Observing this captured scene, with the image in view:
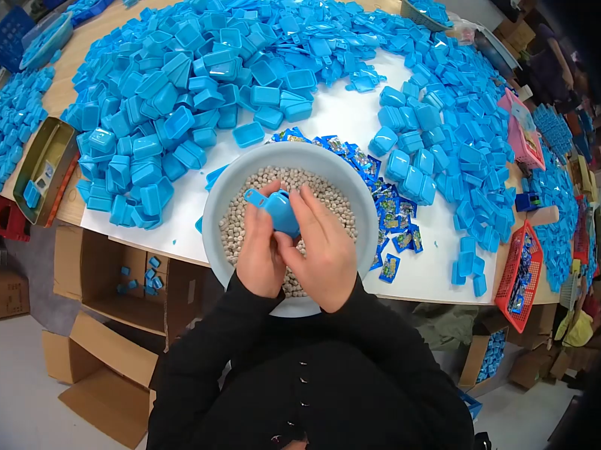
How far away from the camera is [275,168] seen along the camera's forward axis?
0.390 metres

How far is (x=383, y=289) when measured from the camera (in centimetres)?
43.2

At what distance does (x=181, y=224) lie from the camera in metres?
0.394

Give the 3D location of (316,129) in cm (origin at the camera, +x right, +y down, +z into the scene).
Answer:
(3.6, -19.7, 45.1)

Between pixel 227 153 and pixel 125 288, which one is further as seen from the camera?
pixel 125 288

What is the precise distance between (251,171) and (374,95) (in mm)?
374

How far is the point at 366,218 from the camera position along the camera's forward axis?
0.360 m

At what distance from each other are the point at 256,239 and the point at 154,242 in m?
0.270

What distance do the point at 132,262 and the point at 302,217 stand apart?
1150mm

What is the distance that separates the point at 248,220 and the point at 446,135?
52.0cm

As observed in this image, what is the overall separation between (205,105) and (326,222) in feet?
1.027

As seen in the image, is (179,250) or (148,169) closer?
(148,169)

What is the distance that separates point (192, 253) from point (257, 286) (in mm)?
206

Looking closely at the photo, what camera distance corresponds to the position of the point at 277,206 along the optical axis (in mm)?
263

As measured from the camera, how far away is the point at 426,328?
3.052 ft

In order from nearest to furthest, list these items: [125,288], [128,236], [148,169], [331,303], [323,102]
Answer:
1. [331,303]
2. [148,169]
3. [128,236]
4. [323,102]
5. [125,288]

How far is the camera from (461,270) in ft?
1.440

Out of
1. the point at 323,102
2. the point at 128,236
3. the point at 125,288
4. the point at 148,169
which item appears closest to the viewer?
the point at 148,169

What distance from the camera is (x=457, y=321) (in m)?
0.951

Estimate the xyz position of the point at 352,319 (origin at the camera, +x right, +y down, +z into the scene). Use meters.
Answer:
(0.079, 0.137, 0.316)

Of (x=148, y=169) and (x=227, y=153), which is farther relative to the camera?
(x=227, y=153)

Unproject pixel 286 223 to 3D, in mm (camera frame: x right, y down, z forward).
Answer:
(-16, -2, 271)

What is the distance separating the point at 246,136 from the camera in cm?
42.6
